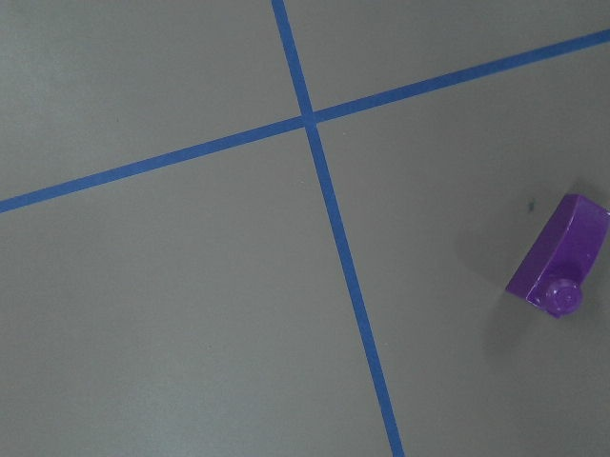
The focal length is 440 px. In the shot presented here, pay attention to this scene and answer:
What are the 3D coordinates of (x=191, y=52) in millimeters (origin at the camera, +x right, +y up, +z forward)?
(-97, 151, 375)

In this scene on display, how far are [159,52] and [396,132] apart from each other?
0.692 ft

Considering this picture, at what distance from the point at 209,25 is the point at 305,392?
325 mm

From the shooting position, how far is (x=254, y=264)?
382 mm

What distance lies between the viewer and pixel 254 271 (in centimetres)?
38.2

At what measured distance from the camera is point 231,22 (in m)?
0.372

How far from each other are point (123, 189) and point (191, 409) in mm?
202

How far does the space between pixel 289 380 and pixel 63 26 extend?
363 mm

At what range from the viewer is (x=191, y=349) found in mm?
389

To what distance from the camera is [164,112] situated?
37.8cm

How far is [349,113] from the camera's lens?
370 mm

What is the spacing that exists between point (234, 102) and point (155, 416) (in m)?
0.284

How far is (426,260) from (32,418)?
0.379 metres

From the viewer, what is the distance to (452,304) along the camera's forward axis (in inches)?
14.77

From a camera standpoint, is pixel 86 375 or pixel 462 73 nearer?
pixel 462 73

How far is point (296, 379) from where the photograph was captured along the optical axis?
1.264 feet

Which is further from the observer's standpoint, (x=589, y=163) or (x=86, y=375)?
(x=86, y=375)

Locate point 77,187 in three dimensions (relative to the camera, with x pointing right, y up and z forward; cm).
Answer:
(-19.8, 3.8, 38.6)

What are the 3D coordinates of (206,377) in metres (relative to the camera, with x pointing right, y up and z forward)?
(-0.087, -0.129, 0.389)

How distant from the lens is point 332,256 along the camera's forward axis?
37.8 cm
